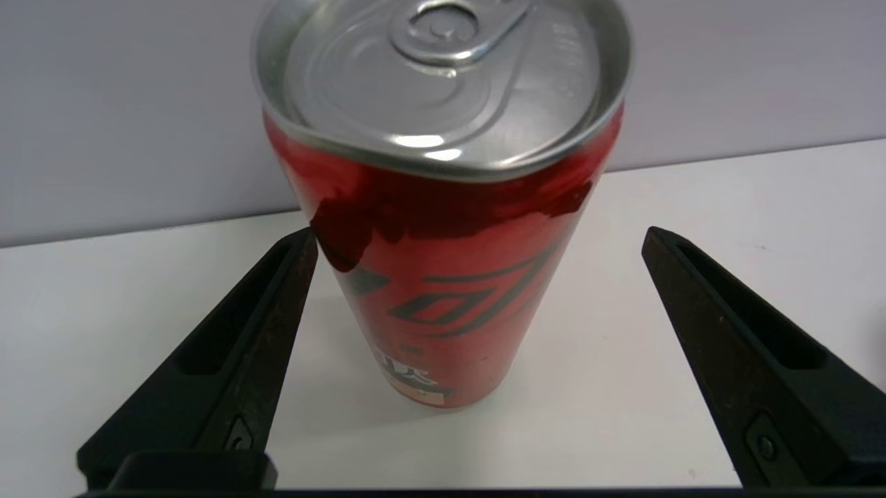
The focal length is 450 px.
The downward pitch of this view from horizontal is 61 degrees.
